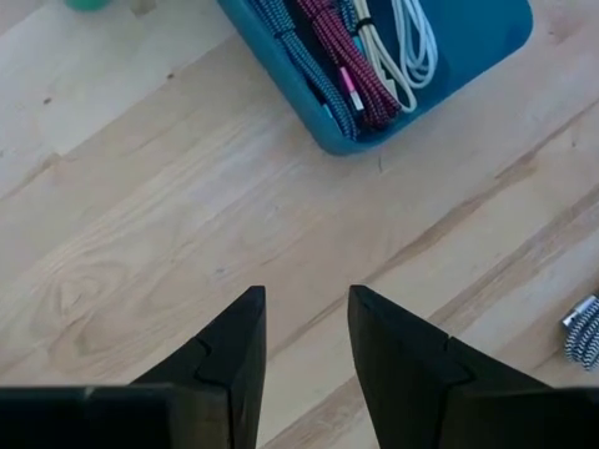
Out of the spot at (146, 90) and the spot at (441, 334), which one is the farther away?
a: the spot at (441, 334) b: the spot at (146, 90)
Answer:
b
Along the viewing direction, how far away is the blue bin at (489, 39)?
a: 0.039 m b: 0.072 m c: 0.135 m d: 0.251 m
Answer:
d
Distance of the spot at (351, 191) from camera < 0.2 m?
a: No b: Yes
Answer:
a
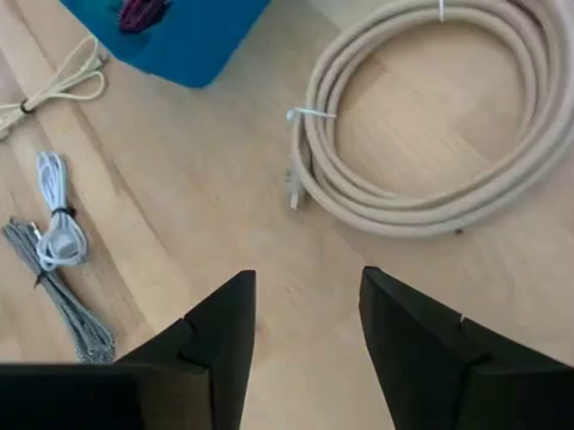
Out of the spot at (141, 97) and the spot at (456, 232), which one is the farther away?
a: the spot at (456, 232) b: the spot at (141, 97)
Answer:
b
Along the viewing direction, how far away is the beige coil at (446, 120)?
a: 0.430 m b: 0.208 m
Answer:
b
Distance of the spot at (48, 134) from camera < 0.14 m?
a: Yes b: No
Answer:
b
